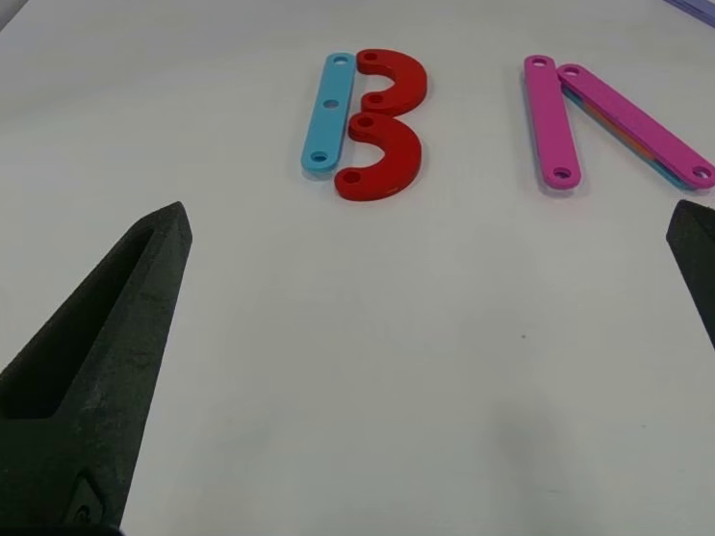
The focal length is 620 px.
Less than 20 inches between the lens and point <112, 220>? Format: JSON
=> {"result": true}
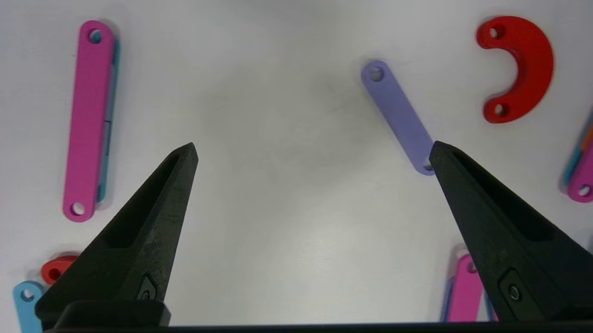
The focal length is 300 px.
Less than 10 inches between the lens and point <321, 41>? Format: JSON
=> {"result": true}
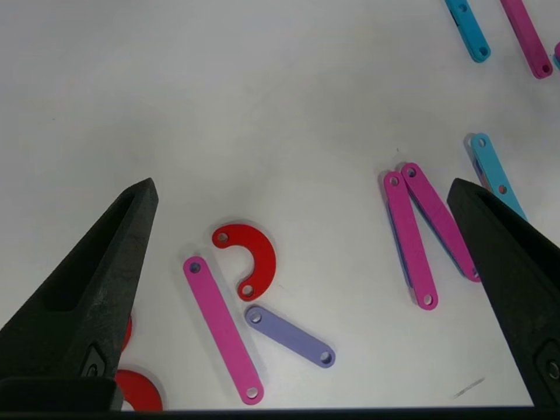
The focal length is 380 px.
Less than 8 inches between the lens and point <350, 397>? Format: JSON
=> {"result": false}
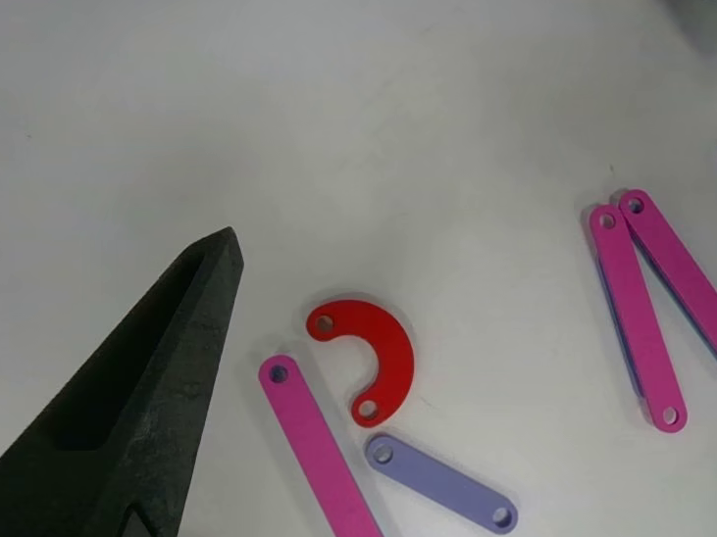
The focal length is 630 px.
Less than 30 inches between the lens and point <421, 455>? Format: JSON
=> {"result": true}
